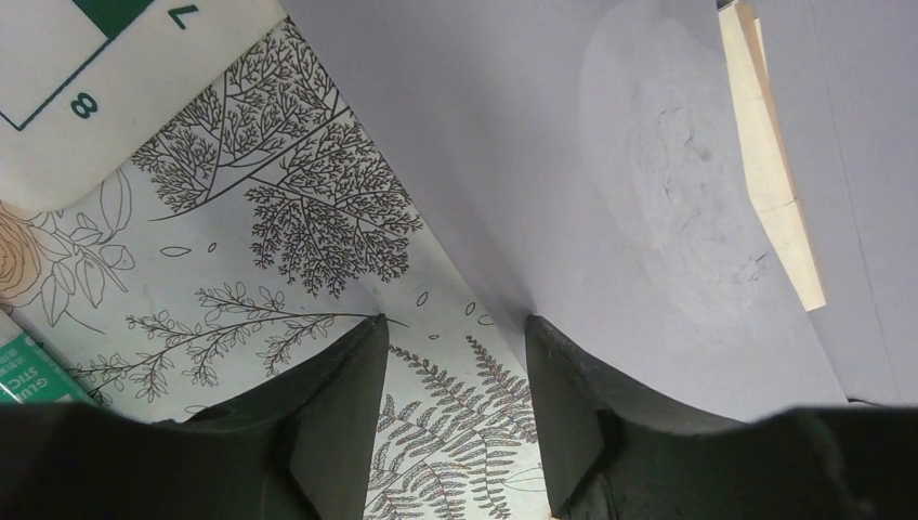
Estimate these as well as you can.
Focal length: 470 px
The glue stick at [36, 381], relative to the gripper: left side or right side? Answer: Left.
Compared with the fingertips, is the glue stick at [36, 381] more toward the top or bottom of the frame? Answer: Bottom.
